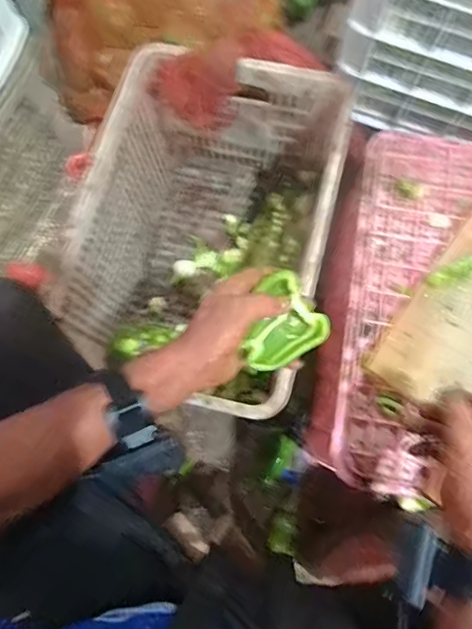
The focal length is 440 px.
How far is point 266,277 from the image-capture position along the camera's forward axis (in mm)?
438

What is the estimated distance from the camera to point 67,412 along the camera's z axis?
0.360 meters

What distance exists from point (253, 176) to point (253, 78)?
9.47 inches

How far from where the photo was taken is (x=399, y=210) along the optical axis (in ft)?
2.089

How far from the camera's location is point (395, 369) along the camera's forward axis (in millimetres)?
581

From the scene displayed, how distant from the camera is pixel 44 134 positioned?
0.817 meters

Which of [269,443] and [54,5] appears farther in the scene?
[54,5]

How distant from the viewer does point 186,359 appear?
375 mm

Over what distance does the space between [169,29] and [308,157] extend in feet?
1.146

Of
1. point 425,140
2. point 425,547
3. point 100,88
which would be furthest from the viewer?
point 100,88

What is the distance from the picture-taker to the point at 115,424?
1.203ft

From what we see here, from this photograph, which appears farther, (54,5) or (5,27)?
(54,5)

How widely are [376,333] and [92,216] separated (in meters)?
0.439

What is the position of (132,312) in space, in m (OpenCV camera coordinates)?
(-0.204, -0.005, 0.871)

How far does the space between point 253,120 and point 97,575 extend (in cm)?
73.1

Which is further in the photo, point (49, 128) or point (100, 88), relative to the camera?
point (100, 88)

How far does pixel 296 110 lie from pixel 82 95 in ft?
1.732

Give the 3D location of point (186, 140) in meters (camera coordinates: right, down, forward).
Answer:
(-0.098, -0.347, 0.877)

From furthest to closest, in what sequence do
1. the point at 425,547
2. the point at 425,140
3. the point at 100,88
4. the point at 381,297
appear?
the point at 100,88, the point at 425,140, the point at 381,297, the point at 425,547

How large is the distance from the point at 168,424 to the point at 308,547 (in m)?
0.320

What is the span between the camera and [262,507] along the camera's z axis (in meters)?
0.786

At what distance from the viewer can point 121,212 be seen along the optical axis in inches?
30.54

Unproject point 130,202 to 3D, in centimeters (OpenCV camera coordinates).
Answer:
(-19.0, -20.3, 79.7)
